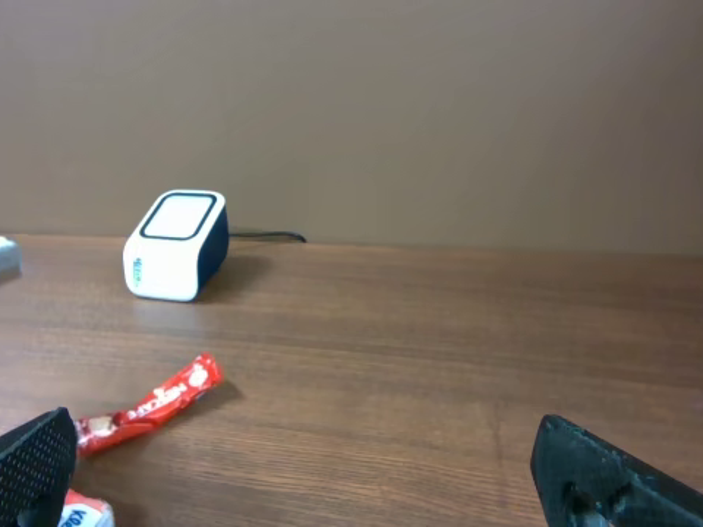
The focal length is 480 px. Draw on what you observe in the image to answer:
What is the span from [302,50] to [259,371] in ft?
1.177

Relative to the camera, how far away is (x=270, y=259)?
59.2 centimetres

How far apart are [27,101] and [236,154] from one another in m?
0.291

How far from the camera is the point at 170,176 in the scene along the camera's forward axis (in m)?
0.615

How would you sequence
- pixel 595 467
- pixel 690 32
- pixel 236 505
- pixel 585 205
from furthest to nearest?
pixel 585 205
pixel 690 32
pixel 236 505
pixel 595 467

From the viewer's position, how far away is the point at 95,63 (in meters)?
0.554

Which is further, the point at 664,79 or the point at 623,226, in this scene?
the point at 623,226

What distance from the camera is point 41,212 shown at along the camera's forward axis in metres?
0.659

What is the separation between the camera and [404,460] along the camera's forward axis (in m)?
0.317

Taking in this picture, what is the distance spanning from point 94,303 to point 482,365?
40.1 centimetres

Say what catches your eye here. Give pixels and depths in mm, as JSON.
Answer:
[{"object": "red snack bar wrapper", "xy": [153, 406], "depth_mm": 342}, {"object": "white barcode scanner", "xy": [176, 243], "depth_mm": 484}]

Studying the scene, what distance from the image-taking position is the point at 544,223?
602 millimetres

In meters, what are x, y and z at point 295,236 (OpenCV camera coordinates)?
(-0.077, -0.037, 0.639)

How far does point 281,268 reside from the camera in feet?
1.861

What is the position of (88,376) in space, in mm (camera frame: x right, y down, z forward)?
(-224, 97, 384)

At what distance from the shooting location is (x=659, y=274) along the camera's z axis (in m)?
0.558

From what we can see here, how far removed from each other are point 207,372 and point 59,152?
17.51 inches

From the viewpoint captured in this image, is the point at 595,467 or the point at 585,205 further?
the point at 585,205
